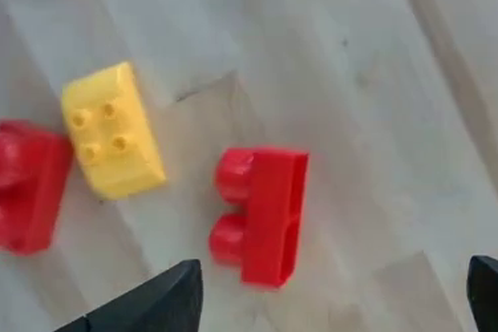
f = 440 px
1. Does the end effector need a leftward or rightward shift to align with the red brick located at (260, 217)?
Left
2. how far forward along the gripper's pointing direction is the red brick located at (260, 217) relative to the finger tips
Roughly 8.4 cm
